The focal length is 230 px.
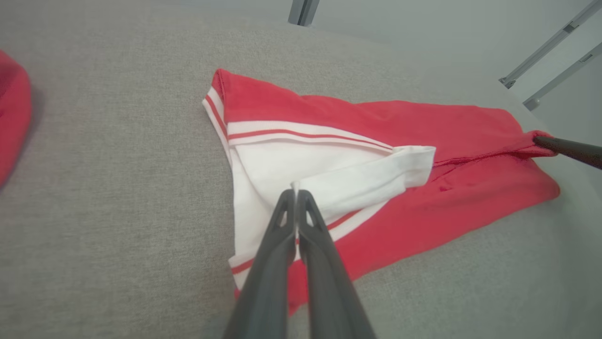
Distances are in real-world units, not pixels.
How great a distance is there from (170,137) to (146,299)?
106 millimetres

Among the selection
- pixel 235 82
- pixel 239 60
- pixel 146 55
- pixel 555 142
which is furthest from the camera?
pixel 555 142

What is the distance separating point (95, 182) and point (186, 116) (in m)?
0.076

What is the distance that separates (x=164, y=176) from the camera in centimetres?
15.3

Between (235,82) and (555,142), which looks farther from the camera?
(555,142)

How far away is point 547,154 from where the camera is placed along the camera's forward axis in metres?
0.287

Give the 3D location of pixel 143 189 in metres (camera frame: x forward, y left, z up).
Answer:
(0.145, 0.100, -0.005)

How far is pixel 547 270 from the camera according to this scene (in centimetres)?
24.3

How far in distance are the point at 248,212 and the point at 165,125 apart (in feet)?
0.306

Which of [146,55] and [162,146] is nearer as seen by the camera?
[162,146]

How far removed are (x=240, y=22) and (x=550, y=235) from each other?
0.471 m

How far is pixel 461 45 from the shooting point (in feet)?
2.538

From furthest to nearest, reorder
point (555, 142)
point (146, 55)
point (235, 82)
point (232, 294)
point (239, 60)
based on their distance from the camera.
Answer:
1. point (555, 142)
2. point (239, 60)
3. point (146, 55)
4. point (235, 82)
5. point (232, 294)

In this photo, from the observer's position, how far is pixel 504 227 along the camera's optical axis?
243mm

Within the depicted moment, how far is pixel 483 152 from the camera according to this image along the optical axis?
26.1cm

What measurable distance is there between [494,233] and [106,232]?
328 mm

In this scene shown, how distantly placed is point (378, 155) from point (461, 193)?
0.306ft

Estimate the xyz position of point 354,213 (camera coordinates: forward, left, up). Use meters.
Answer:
(0.166, -0.039, -0.023)

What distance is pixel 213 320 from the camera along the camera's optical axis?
12.7 centimetres

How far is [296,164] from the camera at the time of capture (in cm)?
17.3

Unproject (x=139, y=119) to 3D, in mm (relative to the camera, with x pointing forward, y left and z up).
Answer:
(167, 118, 45)

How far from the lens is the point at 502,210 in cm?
23.9

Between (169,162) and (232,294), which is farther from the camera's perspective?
(169,162)
